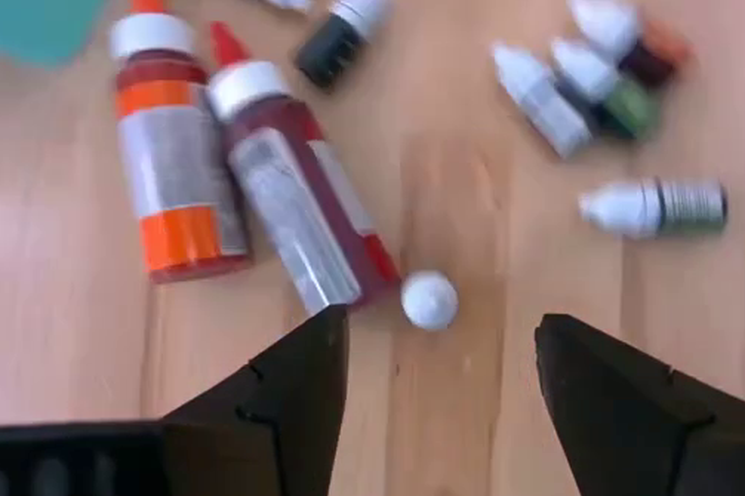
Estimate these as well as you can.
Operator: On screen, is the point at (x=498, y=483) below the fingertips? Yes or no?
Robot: Yes.
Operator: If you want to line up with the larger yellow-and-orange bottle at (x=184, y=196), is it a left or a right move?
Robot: Left.
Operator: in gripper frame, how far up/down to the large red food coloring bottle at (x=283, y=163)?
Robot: Up: 26mm.
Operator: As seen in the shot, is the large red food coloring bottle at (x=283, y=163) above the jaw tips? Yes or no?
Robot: Yes.
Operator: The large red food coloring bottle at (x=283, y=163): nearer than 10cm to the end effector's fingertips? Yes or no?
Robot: Yes.
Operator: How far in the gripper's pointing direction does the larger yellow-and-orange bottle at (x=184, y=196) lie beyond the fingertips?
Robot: Approximately 61mm.
